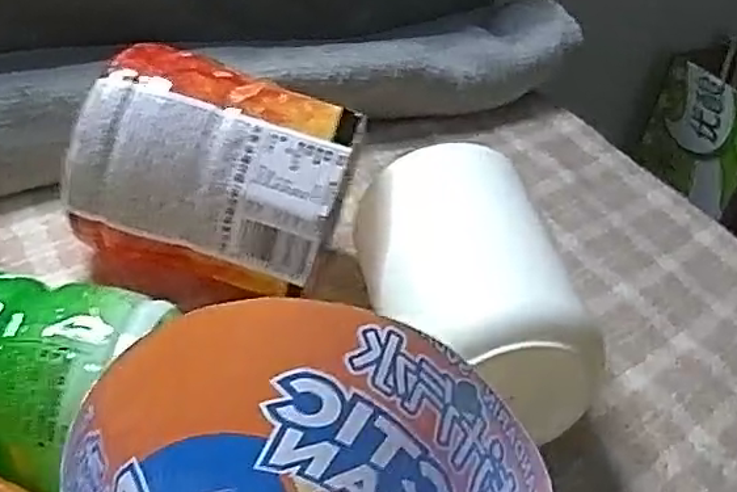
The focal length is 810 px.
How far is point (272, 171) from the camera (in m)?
0.256
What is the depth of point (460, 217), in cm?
25.3
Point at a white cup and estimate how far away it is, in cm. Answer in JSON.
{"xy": [453, 243], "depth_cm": 24.7}
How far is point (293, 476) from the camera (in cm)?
9.2
